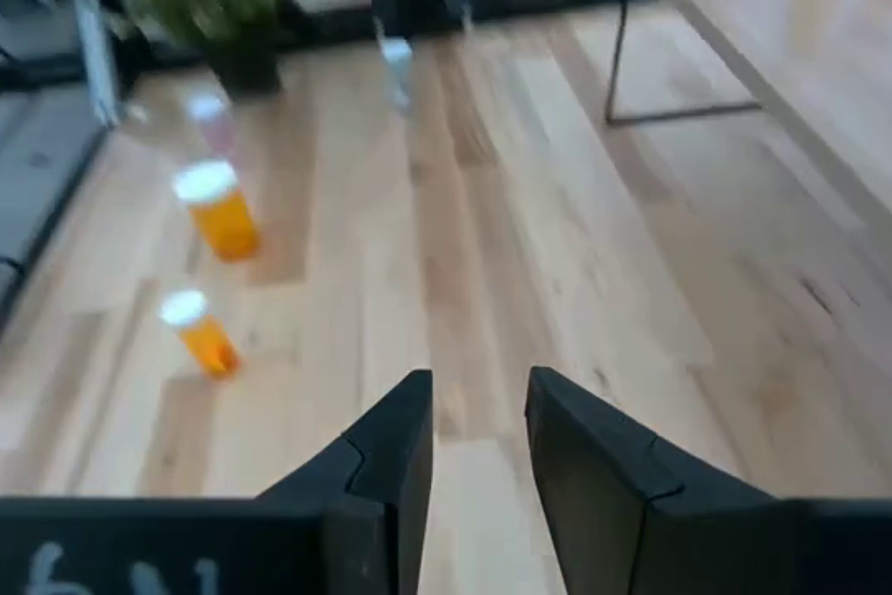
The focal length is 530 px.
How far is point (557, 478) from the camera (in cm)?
8.4
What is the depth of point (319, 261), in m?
0.415
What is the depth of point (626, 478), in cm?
6.2
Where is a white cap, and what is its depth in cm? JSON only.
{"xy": [205, 180], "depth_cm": 38.5}
